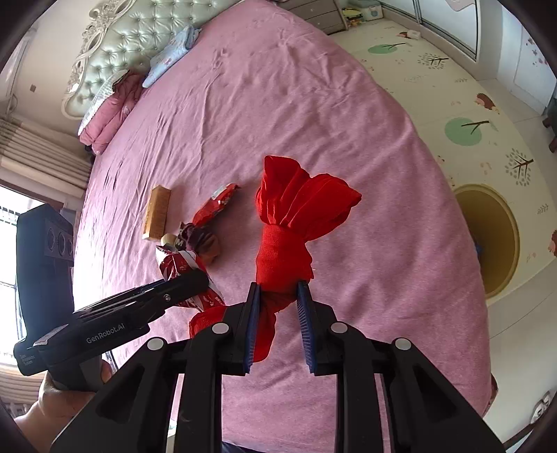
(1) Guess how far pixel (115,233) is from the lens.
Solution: ~60.4 cm
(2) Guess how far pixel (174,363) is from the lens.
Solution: ~6.5 cm
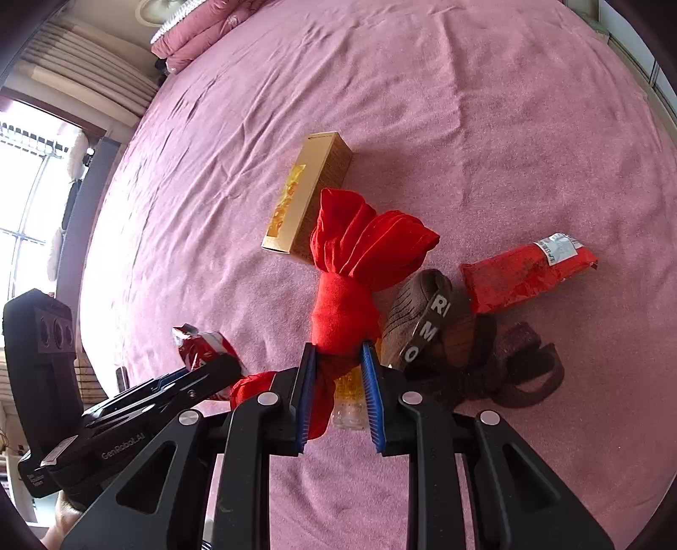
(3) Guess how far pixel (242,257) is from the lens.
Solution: ~27.8 cm
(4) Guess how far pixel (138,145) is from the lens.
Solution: ~80.0 cm
